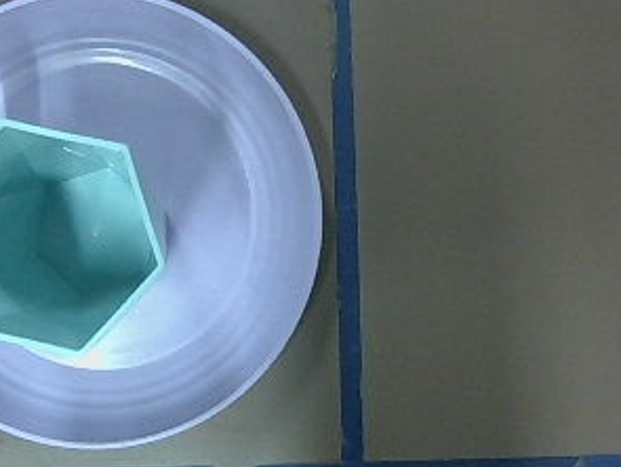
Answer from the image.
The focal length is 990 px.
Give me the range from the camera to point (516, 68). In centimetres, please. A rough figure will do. 45 cm
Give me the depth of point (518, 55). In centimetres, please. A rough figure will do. 45 cm
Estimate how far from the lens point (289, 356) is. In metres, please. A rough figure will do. 0.45 m
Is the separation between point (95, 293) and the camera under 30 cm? No
